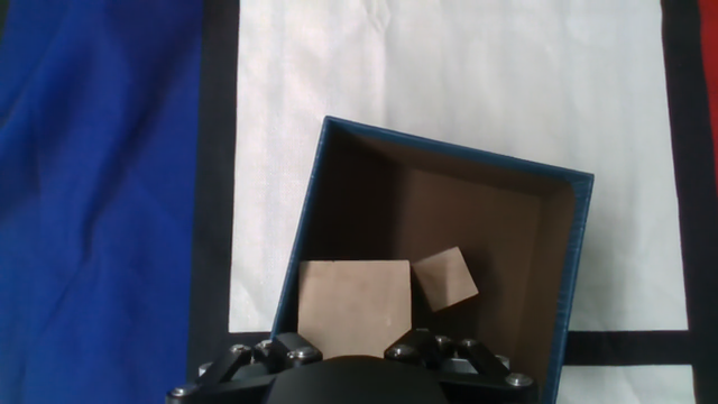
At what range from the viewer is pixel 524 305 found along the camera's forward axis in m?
0.33

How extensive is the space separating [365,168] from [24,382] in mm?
254

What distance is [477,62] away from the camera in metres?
0.35

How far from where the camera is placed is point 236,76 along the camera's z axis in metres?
0.35

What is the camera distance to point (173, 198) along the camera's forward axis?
336 mm

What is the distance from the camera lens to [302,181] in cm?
33.9

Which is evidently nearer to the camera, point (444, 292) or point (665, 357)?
point (444, 292)

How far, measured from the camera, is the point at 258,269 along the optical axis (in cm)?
33.0

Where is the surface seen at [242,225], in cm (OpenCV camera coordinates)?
(-7.9, 1.8, 33.4)

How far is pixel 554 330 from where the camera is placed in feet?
0.88

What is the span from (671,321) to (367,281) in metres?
0.21

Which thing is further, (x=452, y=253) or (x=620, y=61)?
(x=620, y=61)

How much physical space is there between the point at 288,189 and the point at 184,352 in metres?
0.12

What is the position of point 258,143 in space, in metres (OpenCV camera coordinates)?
(-0.070, -0.037, 0.343)

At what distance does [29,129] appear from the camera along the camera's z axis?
326mm

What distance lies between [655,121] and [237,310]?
1.006 feet

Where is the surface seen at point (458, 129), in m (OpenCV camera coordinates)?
(0.065, -0.046, 0.345)

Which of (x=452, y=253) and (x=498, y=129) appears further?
(x=498, y=129)

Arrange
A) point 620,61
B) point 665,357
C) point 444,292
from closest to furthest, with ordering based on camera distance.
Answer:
point 444,292
point 665,357
point 620,61

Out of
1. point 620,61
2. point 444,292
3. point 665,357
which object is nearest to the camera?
point 444,292

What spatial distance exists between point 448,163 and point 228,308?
0.17 m

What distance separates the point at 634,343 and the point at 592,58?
7.55 inches

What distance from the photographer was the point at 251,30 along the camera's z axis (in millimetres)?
354
